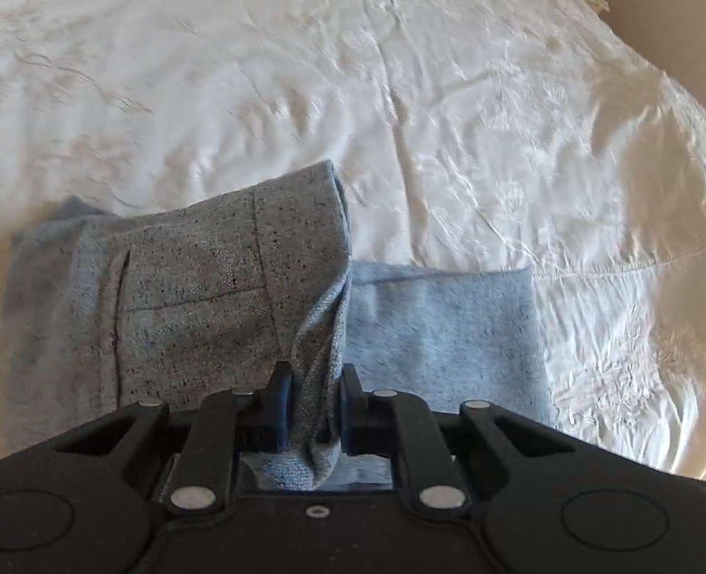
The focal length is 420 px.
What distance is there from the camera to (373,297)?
1.079ft

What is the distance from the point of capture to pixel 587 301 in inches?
16.98

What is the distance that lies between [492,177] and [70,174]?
0.422m

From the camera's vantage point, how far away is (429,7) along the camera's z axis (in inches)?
21.67

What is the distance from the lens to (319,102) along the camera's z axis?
384mm

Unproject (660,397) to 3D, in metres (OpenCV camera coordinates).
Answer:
(0.393, 0.142, 0.413)

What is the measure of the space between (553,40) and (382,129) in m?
0.550

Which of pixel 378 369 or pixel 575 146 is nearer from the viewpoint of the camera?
pixel 378 369

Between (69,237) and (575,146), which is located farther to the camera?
(575,146)

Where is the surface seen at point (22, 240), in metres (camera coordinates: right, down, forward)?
(-0.229, -0.031, 0.224)

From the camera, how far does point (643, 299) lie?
1.527 ft

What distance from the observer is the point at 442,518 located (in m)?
0.056

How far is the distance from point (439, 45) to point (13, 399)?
24.27 inches

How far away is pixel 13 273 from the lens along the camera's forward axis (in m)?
0.214

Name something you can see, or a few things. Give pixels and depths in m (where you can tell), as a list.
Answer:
- cream embroidered bedspread (372, 74): 0.431 m
- soft grey-blue speckled knit pants (180, 290)

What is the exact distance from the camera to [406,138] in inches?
16.23

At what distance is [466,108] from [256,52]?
25.8 centimetres

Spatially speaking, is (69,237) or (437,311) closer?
(69,237)
